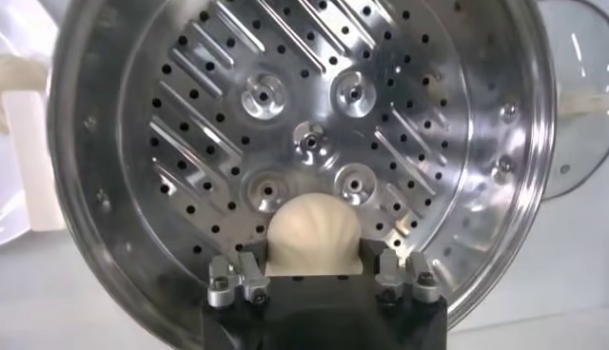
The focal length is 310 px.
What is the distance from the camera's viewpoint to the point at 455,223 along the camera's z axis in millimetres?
266

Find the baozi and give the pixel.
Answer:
(314,233)

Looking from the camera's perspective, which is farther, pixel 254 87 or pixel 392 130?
pixel 392 130

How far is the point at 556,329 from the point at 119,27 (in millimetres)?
713

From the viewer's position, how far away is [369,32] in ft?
0.80

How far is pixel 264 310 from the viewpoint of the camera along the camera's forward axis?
14.2 cm

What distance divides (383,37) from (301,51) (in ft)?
0.22

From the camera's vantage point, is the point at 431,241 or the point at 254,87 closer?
the point at 254,87

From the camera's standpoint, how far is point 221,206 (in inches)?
9.76

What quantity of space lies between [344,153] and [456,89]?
0.11 m

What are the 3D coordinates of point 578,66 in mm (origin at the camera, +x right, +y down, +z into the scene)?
(399, -168, 456)

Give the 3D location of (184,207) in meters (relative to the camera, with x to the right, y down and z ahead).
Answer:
(-0.095, 0.021, 0.244)

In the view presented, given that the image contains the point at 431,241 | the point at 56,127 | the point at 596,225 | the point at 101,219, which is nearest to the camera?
the point at 56,127

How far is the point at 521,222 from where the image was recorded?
21.1cm

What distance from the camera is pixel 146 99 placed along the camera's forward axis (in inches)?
8.71

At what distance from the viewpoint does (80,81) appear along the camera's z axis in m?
0.16

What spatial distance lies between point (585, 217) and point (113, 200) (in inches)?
25.42

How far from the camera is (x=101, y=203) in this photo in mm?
186
